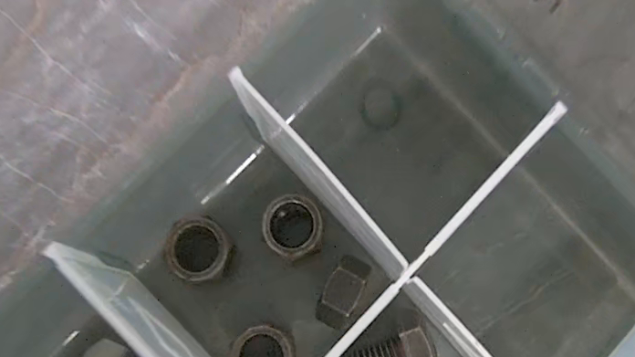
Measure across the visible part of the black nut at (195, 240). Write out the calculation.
Actual size: about 2.0 cm
Edge pixels: (191, 217), (204, 281)
Size in pixels = sqrt((204 - 191)^2 + (281 - 217)^2) = 65 px
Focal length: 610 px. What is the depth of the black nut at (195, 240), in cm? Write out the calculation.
Depth = focal length * actual size / size in pixels = 610 * 2.0 / 65 = 18.8 cm
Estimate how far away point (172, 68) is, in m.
0.22
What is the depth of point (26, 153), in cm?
20.8
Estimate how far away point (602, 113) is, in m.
0.23
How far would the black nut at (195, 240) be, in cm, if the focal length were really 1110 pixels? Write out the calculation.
Depth = focal length * actual size / size in pixels = 1110 * 2.0 / 65 = 34.2 cm
